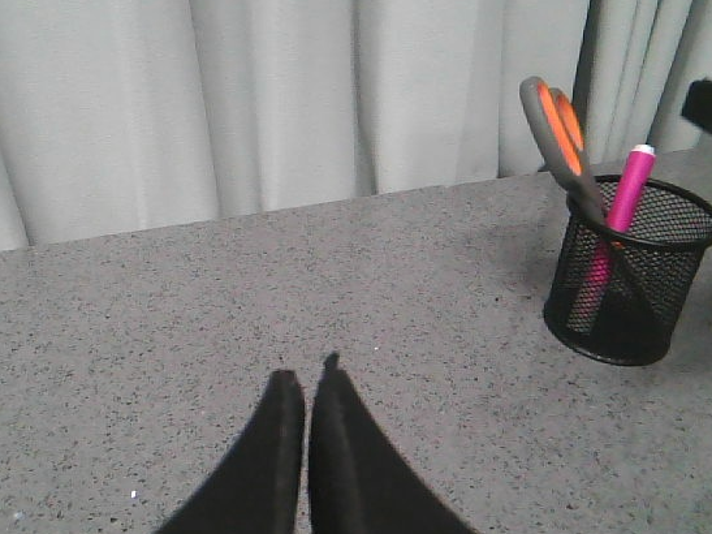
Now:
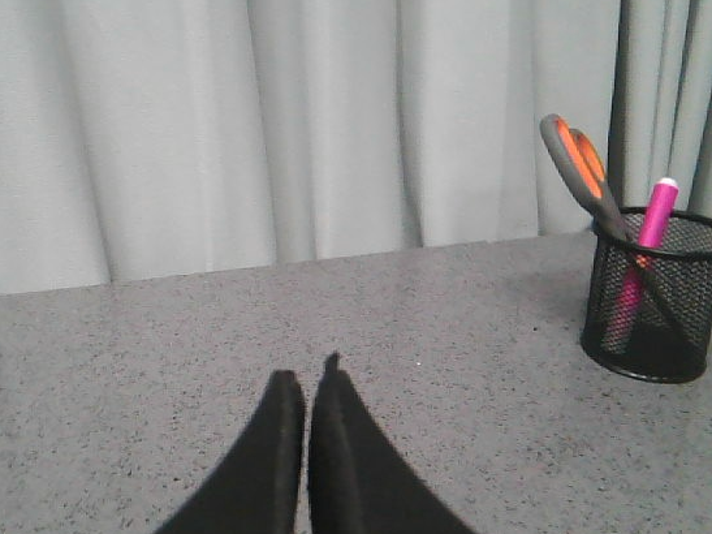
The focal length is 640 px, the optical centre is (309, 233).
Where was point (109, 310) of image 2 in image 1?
[28, 286]
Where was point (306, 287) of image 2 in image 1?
[252, 249]
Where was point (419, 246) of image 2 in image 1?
[373, 192]
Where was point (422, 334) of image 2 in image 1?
[379, 309]
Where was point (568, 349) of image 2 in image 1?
[531, 325]
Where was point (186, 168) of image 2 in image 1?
[109, 116]
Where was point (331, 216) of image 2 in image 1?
[278, 165]
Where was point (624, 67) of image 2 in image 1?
out of view
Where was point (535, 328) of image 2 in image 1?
[497, 299]
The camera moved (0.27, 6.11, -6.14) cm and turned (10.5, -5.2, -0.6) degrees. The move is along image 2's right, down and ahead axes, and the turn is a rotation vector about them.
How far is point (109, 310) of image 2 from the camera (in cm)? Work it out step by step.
Same point in image 1: (28, 286)
Lens distortion: small
Without the rotation = (28, 286) rotated by (-10.5, 5.2, 0.6) degrees = (86, 401)
Parallax in y = 401 − 310 = 91 px
Pixels from centre = 401 − 233 = 168 px
Depth = (focal length × move down − pixels from centre × move ahead) / parallax = (640 × 6.11 − 168 × (-6.14)) / 91 = (3910.4 − (-1031.52)) / 91 = 4941.92 / 91 = 54.3 cm
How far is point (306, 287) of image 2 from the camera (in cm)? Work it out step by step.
Same point in image 1: (252, 249)
Lens distortion: small
Without the rotation = (252, 249) rotated by (-10.5, 5.2, 0.6) degrees = (309, 368)
Parallax in y = 368 − 287 = 81 px
Pixels from centre = 368 − 233 = 135 px
Depth = (focal length × move down − pixels from centre × move ahead) / parallax = (640 × 6.11 − 135 × (-6.14)) / 81 = (3910.4 − (-828.9)) / 81 = 4739.3 / 81 = 58.5 cm
